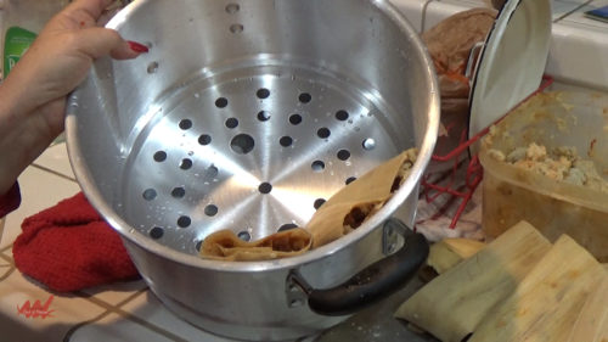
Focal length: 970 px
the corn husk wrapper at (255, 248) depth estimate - 32 in
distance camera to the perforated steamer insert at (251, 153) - 40 in
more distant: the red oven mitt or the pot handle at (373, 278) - The red oven mitt
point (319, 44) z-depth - 41 in
